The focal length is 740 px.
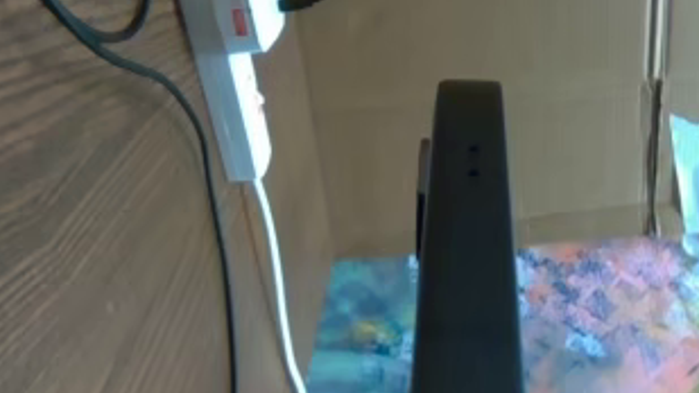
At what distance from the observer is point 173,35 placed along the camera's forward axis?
0.487 meters

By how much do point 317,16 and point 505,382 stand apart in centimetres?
87.1

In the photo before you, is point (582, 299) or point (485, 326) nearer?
point (485, 326)

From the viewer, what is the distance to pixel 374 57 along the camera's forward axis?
3.051 ft

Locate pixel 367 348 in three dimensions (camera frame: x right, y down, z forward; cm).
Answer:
(2.9, 23.2, 110.5)

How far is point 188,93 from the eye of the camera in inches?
19.79

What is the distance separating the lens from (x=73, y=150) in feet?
1.134

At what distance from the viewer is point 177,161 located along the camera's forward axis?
47.2 cm

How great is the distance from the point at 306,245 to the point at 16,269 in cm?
55.7

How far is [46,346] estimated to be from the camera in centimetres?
30.3

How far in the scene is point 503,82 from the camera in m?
0.929

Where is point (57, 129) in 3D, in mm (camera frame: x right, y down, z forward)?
(-125, -28, 334)

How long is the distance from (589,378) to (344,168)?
51.6 centimetres

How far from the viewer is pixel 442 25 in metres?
0.909

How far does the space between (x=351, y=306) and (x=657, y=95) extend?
20.16 inches

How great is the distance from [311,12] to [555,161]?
36.7 cm

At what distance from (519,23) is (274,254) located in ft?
1.525

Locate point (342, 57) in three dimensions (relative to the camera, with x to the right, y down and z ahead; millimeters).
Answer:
(-6, -171, 933)

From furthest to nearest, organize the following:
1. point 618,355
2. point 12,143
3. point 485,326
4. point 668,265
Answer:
point 618,355 → point 668,265 → point 12,143 → point 485,326

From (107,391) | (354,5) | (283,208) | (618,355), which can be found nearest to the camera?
(107,391)

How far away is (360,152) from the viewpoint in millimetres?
980

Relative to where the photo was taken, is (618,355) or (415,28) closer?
(415,28)

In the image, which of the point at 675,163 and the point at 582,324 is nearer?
the point at 675,163
